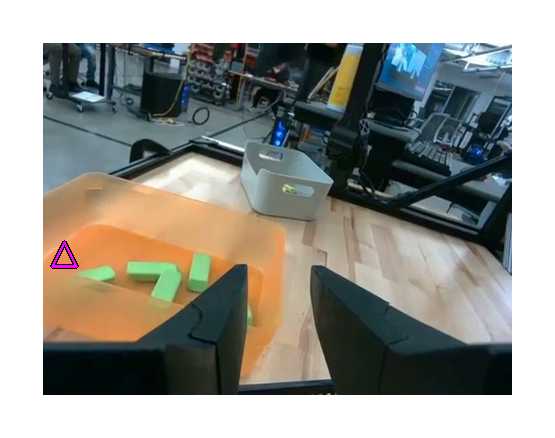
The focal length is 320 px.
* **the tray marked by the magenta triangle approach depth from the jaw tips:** 7.8 in
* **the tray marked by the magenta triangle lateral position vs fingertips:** left by 8.1 in
